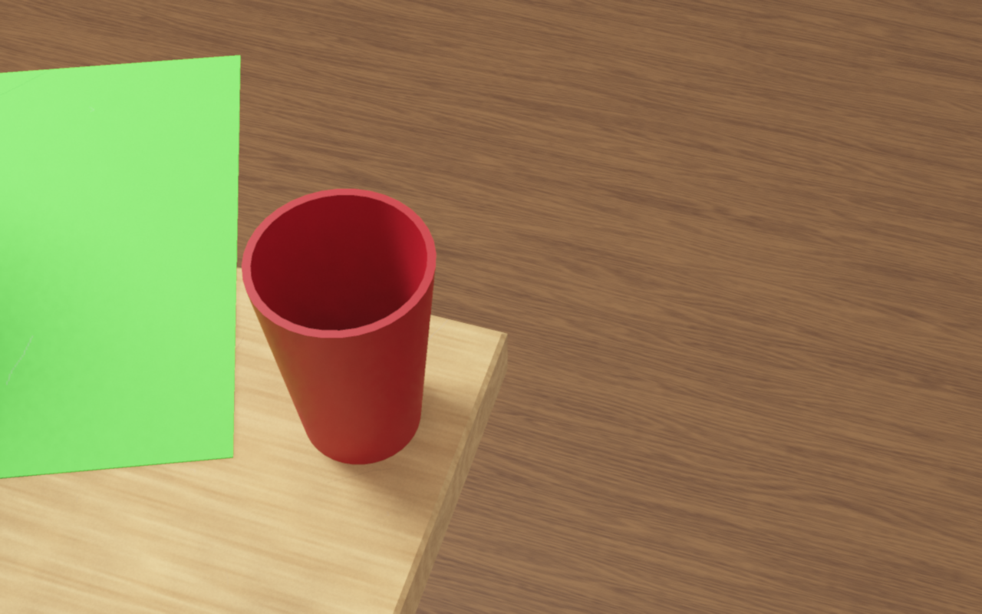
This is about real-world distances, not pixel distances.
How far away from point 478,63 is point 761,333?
483 millimetres

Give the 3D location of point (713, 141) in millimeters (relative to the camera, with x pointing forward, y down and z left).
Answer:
(1533, -182, -244)

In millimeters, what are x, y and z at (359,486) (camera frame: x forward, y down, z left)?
(535, 69, 50)

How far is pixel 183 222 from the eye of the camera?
61.8 cm

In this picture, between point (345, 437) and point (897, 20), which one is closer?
point (345, 437)

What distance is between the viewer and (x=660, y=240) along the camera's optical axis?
1.45m

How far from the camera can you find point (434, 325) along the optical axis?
22.92 inches

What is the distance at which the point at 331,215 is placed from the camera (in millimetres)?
505

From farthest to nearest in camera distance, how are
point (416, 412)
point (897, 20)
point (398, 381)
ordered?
1. point (897, 20)
2. point (416, 412)
3. point (398, 381)

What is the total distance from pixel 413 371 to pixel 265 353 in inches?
3.77

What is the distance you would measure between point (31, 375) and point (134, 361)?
0.137 ft

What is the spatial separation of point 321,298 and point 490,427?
2.582ft

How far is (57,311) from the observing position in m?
0.59

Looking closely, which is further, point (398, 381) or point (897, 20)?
point (897, 20)

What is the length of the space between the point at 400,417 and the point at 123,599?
119mm

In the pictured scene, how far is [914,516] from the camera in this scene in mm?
1244

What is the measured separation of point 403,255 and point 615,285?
0.92 meters

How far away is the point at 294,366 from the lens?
1.591ft

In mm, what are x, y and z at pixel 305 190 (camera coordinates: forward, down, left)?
(1495, -125, 199)

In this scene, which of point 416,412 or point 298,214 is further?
point 416,412

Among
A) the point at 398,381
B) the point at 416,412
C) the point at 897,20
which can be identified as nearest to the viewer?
the point at 398,381

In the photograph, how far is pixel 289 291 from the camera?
516 mm

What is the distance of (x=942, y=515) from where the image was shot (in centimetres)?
124.4
